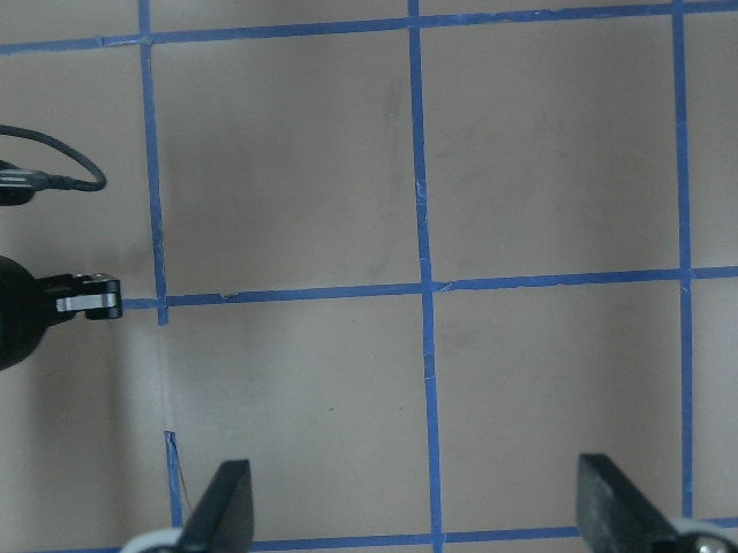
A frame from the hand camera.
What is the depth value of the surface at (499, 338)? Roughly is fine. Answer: 50 cm
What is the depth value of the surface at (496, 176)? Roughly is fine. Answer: 49 cm
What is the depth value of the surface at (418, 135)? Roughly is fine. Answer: 49 cm
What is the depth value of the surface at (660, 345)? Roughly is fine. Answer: 50 cm
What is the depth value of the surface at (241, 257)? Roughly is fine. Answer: 50 cm
